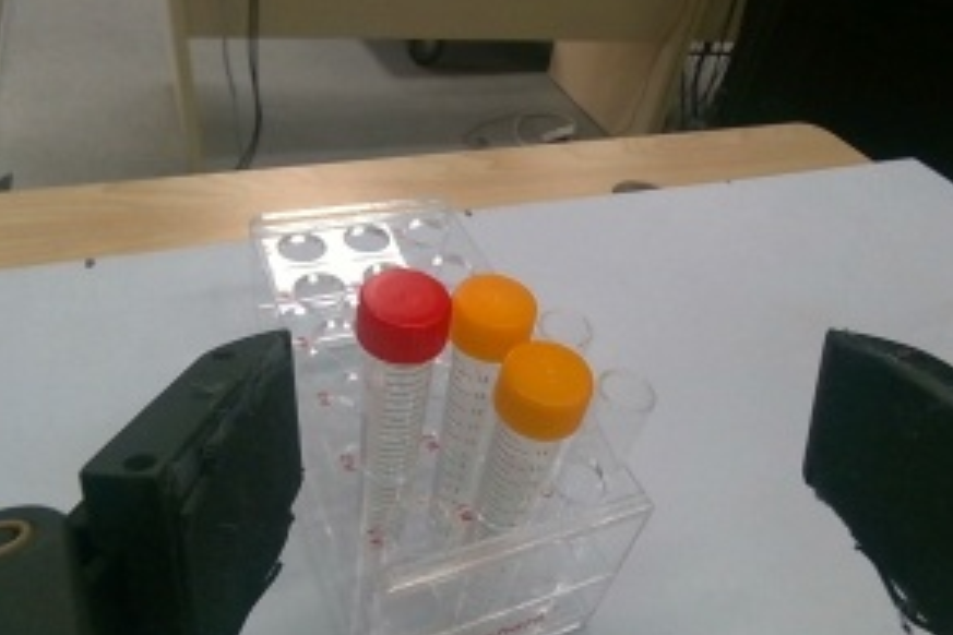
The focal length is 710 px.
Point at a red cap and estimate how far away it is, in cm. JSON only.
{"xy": [407, 306], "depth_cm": 15.5}
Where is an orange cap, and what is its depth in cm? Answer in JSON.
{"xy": [545, 374], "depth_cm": 15.4}
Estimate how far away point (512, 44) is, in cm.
247.9
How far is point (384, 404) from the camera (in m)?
0.171
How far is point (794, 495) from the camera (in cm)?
30.0
